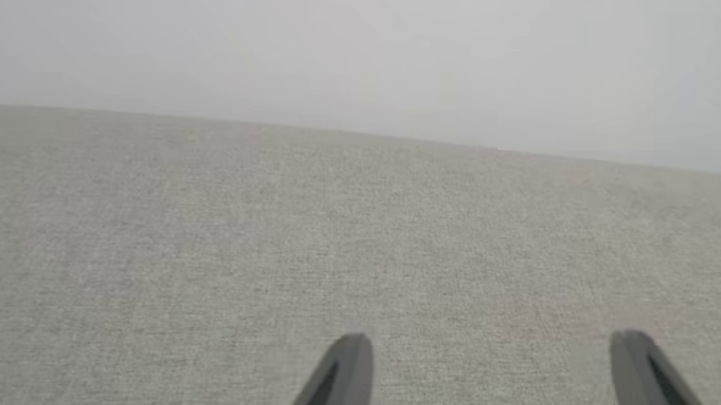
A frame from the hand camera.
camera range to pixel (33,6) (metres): 0.591
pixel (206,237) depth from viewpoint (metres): 0.319
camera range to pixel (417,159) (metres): 0.429
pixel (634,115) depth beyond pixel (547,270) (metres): 0.322
